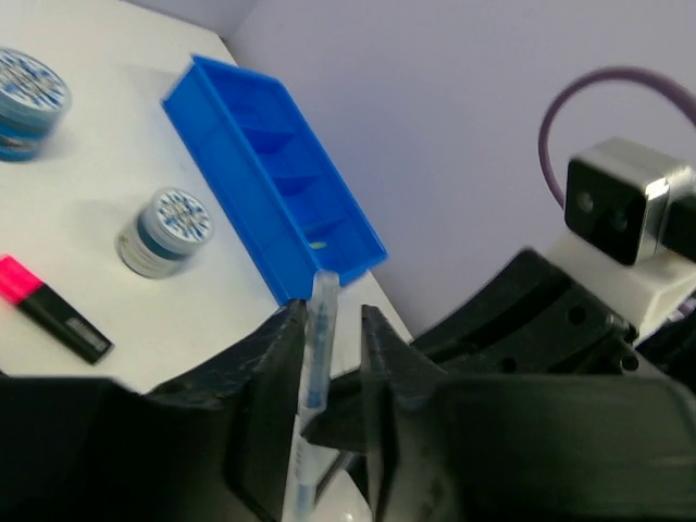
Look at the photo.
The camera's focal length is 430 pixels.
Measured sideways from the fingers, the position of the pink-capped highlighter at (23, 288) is 24 cm to the left.
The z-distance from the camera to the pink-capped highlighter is 32 cm.
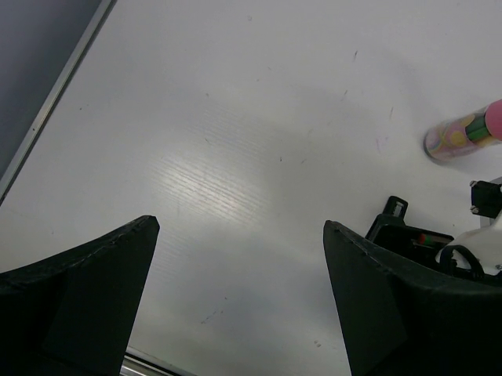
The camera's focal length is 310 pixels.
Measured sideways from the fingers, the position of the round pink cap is 23 cm to the right.
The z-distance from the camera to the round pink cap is 28 cm.
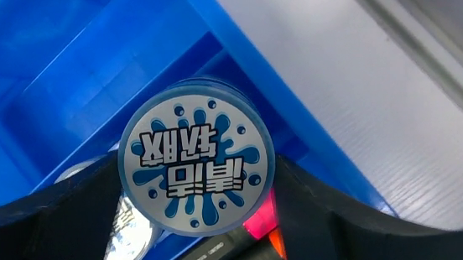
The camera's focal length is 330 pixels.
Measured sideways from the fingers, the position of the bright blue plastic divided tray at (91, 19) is 8 cm to the left.
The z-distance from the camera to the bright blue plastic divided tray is 24 cm.
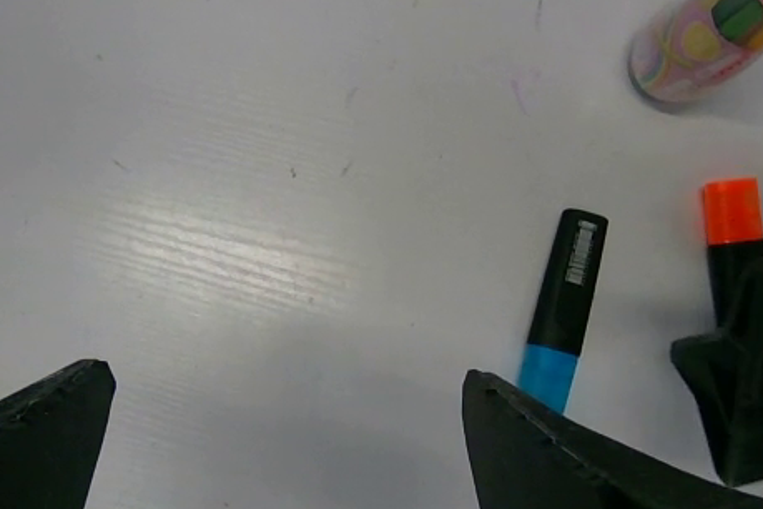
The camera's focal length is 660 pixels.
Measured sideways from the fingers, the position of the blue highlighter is 14 cm to the right.
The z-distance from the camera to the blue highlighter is 33 cm.
